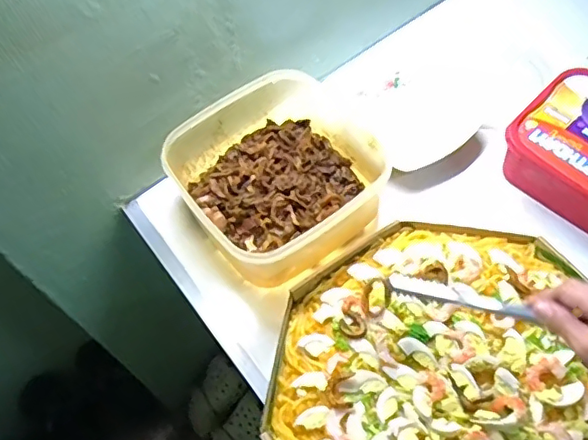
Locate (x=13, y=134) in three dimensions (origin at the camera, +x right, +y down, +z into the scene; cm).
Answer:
(-27.6, -8.4, 55.9)

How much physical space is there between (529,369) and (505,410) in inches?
1.78

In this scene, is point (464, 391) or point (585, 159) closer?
point (464, 391)

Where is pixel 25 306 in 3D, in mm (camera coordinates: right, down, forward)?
(-488, 157, 1033)

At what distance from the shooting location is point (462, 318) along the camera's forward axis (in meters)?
0.57

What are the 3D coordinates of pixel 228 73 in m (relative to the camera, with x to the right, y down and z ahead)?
(-0.079, -0.177, 0.688)

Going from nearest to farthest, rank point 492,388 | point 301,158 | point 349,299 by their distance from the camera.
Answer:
1. point 492,388
2. point 349,299
3. point 301,158

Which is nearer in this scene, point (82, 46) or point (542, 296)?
point (542, 296)

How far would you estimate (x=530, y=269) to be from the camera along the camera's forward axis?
0.61 meters

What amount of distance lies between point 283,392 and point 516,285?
10.24 inches

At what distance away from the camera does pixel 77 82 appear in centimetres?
57.0

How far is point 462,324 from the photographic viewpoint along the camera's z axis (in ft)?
1.88

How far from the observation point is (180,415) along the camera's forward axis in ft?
4.05

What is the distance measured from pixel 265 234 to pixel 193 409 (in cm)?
68.9

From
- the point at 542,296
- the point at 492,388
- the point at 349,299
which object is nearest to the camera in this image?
the point at 542,296

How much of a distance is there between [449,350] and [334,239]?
0.18 metres

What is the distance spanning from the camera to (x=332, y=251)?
65.7 centimetres

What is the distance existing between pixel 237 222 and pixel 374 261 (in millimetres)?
173

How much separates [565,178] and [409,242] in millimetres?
190

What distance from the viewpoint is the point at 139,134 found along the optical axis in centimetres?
67.3

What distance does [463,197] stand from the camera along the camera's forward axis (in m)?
0.79

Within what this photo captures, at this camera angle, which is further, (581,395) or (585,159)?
(585,159)

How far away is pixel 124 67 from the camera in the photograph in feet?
1.94
